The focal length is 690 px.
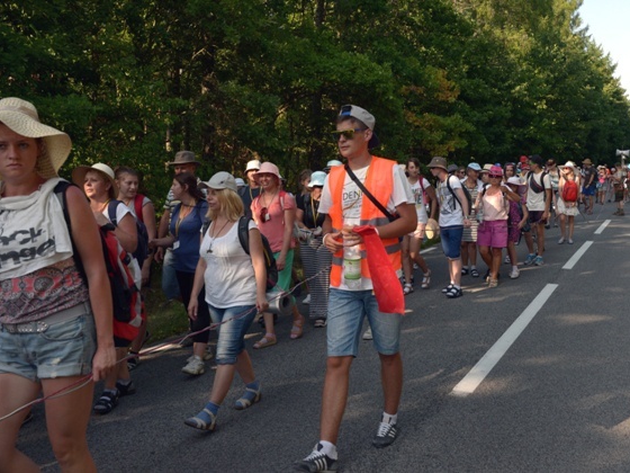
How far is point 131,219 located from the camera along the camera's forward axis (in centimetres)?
497

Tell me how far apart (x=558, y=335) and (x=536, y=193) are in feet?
22.7

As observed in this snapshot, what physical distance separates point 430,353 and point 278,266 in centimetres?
170

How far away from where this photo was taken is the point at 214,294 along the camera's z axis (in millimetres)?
4844

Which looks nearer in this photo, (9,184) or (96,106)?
(9,184)

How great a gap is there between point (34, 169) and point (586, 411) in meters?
3.75

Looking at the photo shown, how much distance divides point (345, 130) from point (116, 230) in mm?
1878

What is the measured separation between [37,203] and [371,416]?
2789 millimetres

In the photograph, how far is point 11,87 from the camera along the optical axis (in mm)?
9321

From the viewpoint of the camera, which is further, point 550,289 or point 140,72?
point 140,72

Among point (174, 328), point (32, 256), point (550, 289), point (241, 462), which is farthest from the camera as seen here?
point (550, 289)

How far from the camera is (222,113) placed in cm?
1533

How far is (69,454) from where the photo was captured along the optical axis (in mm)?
2726

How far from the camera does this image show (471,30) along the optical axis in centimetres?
2696

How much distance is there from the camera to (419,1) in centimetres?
2438

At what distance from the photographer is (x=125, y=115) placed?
11.6 meters

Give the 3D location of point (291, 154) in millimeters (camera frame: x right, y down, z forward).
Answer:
(-656, -2321, 19665)

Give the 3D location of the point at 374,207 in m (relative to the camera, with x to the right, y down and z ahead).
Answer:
(0.33, -0.16, 3.89)

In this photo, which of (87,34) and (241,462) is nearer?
(241,462)

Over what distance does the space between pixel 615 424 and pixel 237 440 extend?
7.89ft

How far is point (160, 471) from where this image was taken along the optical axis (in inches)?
154

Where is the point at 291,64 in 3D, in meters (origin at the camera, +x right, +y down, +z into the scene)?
(-0.57, -4.28, 17.23)

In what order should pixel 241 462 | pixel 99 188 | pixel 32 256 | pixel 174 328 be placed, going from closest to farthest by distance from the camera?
1. pixel 32 256
2. pixel 241 462
3. pixel 99 188
4. pixel 174 328
